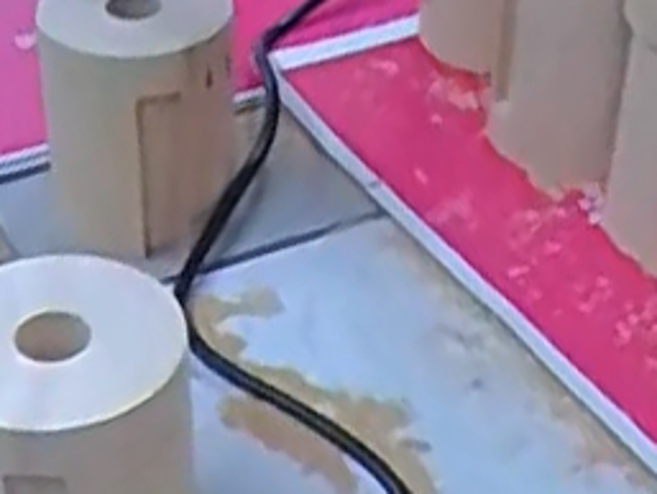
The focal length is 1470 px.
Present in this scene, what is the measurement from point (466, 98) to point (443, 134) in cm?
3.5

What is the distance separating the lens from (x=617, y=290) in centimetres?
62.5

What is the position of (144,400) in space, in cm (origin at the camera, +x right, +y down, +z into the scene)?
(-5.2, 4.4, 41.8)

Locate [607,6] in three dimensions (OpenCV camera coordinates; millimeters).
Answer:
(115, -100, 635)

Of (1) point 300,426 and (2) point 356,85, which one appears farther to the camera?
(2) point 356,85

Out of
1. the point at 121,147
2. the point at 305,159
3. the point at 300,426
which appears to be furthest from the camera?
the point at 305,159

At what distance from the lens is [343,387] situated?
1.898 ft

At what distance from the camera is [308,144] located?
691 mm

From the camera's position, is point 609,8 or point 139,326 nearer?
point 139,326

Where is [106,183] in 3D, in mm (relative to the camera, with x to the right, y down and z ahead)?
(-95, -27, 624)

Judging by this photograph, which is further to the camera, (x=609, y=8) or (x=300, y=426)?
(x=609, y=8)

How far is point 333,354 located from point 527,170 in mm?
155

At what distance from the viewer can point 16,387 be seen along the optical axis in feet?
1.380

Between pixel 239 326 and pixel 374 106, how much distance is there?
181mm

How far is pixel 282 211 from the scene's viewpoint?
656 mm

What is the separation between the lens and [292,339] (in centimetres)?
59.8

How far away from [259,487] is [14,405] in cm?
14.1

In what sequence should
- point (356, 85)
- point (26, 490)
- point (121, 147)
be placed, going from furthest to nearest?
point (356, 85)
point (121, 147)
point (26, 490)

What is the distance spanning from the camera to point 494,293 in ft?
2.044

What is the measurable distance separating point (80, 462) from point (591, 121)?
0.329 m

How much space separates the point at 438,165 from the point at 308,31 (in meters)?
0.131

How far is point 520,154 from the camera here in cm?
70.0

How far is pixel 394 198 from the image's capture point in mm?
671
